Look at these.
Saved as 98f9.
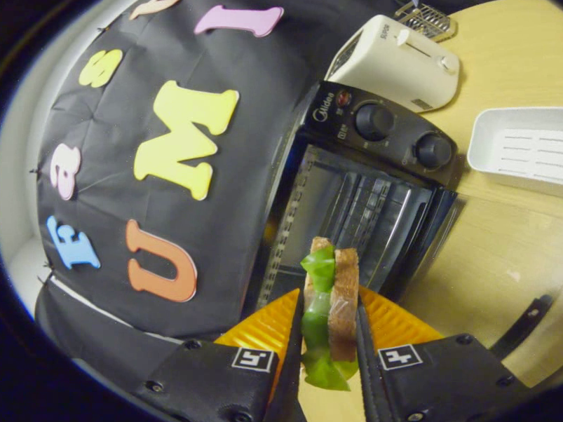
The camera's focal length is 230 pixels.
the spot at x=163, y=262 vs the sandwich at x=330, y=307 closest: The sandwich at x=330, y=307.
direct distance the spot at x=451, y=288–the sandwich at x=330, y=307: 6.4 inches.
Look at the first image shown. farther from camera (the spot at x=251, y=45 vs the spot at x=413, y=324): The spot at x=251, y=45.
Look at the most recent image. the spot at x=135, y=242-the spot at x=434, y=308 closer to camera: The spot at x=434, y=308.
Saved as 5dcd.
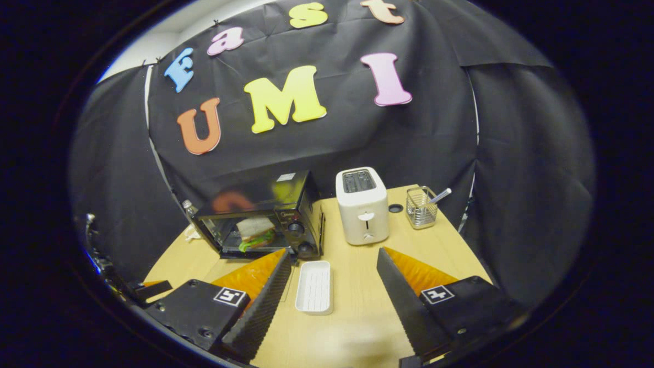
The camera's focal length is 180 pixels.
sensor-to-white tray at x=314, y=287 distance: 12.2 inches.
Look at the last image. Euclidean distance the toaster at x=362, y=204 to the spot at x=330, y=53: 28.9 inches.
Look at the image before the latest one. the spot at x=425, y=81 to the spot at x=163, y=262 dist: 33.2 inches.
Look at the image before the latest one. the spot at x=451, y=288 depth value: 6.7 inches.
